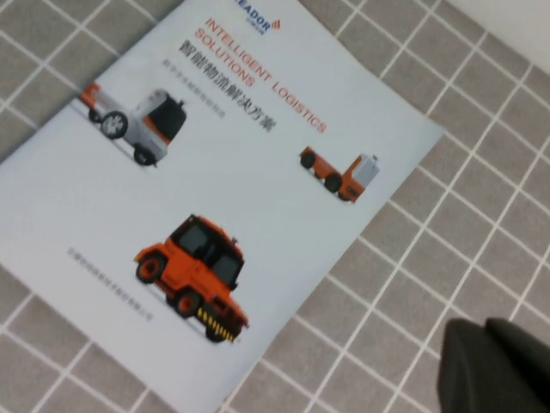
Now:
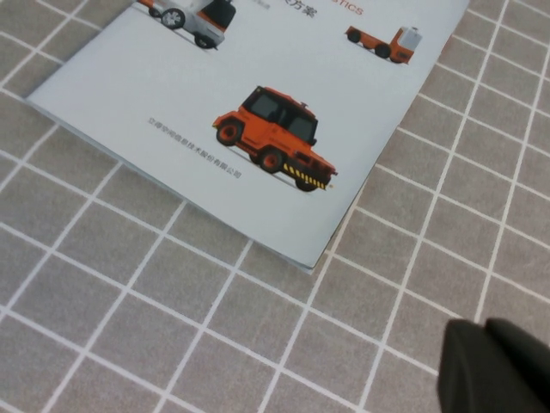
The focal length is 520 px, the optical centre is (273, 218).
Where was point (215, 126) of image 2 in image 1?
[137, 260]
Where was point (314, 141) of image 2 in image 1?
[235, 285]
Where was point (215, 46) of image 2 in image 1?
[154, 163]
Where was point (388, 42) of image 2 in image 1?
[342, 172]
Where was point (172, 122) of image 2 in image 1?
[95, 251]
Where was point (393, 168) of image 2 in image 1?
[309, 319]
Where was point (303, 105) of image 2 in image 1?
[234, 241]
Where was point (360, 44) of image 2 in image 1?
[312, 171]
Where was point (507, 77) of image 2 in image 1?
[457, 223]
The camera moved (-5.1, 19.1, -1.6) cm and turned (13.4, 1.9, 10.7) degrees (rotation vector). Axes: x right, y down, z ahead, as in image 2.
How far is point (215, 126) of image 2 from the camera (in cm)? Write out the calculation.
In image 1: (137, 260)
Lens distortion: small
Without the rotation = (137, 260) rotated by (-13.4, -1.9, -10.7) degrees = (133, 416)
Parallax in y = 416 - 126 = 290 px
Pixels from centre = 416 - 218 = 198 px
Depth = (focal length * move down - pixels from centre * move ahead) / parallax = (520 * 19.1 - 198 * (-1.6)) / 290 = (9932 - (-316.8)) / 290 = 10248.8 / 290 = 35.3 cm
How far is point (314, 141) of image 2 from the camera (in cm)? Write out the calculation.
In image 1: (235, 285)
Lens distortion: small
Without the rotation = (235, 285) rotated by (-13.4, -1.9, -10.7) degrees = (241, 423)
Parallax in y = 423 - 141 = 282 px
Pixels from centre = 423 - 218 = 205 px
Depth = (focal length * move down - pixels from centre * move ahead) / parallax = (520 * 19.1 - 205 * (-1.6)) / 282 = (9932 - (-328)) / 282 = 10260 / 282 = 36.4 cm
